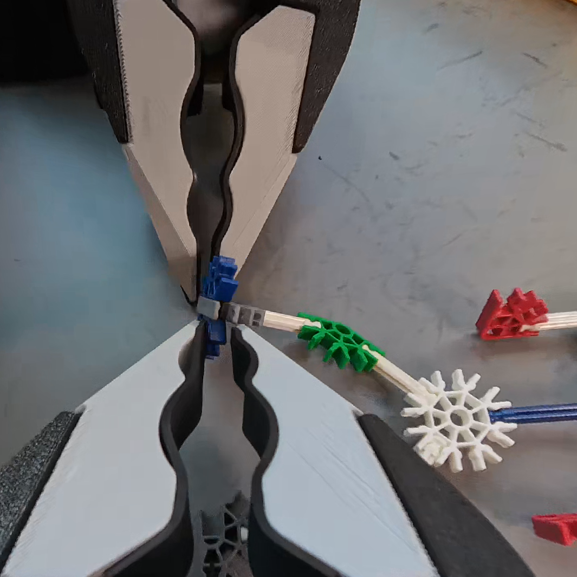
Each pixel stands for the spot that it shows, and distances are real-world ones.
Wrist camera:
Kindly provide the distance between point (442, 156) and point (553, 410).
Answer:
I'd say 13.5 cm.
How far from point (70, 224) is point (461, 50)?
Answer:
The distance is about 23.1 cm.
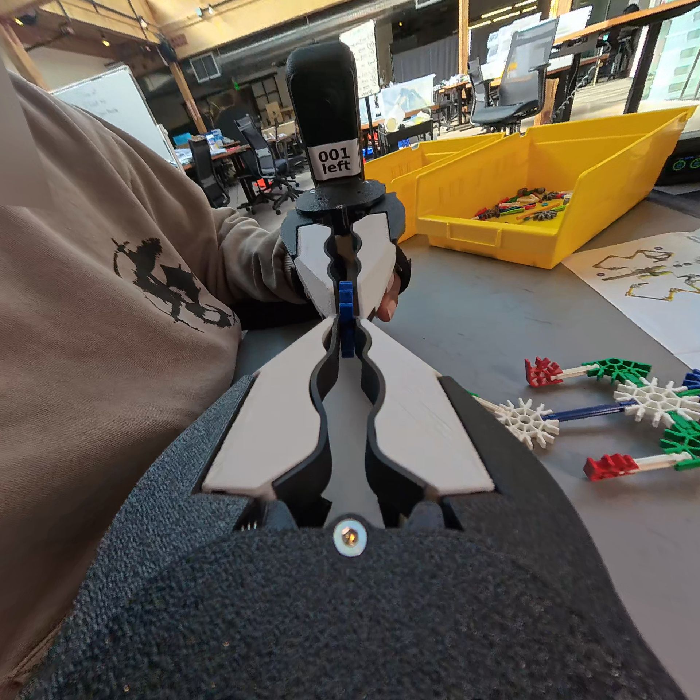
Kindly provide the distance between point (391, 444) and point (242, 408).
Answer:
I'd say 4.3 cm.
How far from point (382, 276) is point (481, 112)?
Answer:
The distance is about 409.4 cm.
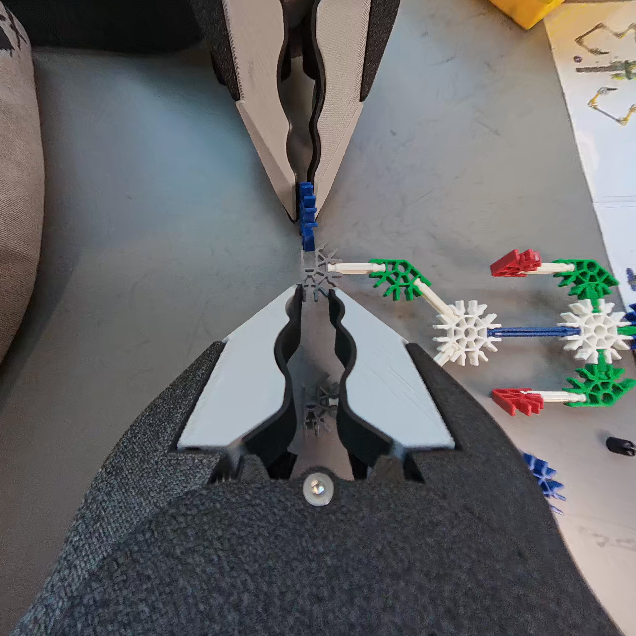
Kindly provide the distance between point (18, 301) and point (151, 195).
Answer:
I'd say 9.5 cm.
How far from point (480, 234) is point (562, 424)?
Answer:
The distance is about 13.0 cm.
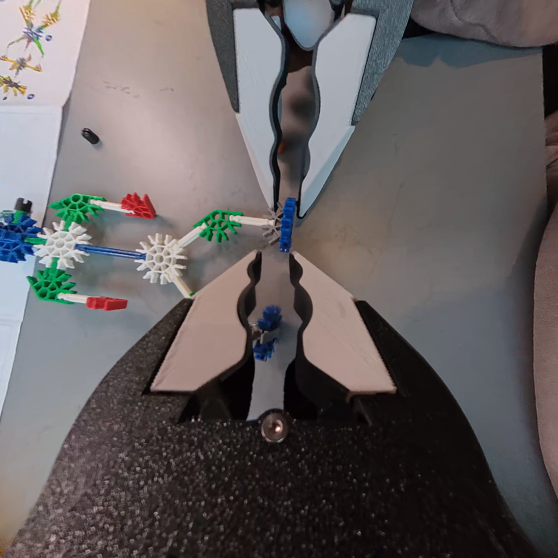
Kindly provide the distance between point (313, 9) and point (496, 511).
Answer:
I'd say 20.1 cm.
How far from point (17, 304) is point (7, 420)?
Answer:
The distance is about 9.0 cm.
